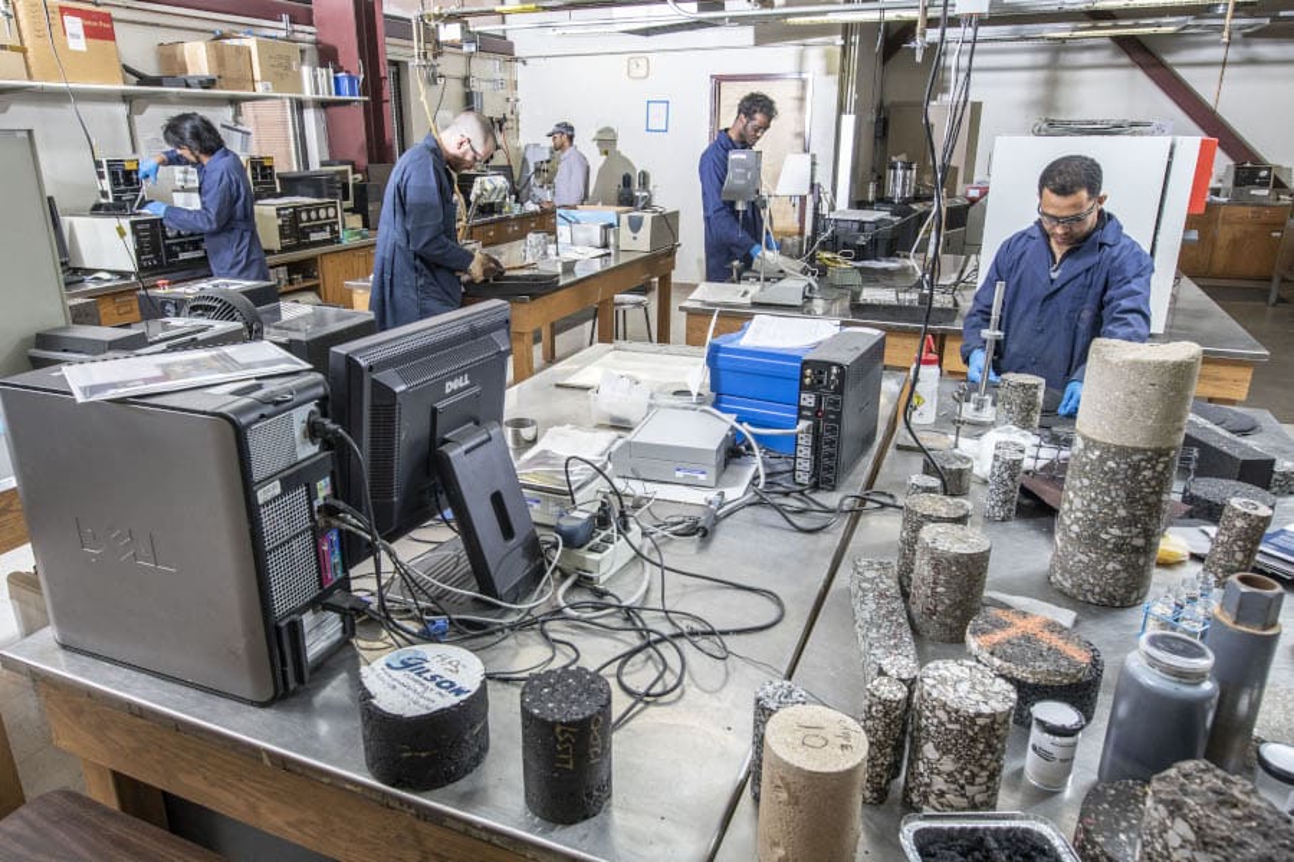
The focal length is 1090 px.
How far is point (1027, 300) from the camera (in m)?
2.543
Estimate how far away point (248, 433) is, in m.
1.165
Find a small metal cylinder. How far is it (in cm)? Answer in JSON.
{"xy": [1241, 663], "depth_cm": 110.2}
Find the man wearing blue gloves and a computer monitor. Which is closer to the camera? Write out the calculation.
Man wearing blue gloves: pixel (1063, 285), depth ≈ 247.0 cm
Computer monitor: pixel (437, 438), depth ≈ 143.9 cm
Depths: 143.9 < 247.0
Closer: computer monitor
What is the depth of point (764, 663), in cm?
136.1
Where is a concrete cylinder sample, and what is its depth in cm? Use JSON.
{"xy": [1120, 470], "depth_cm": 137.1}
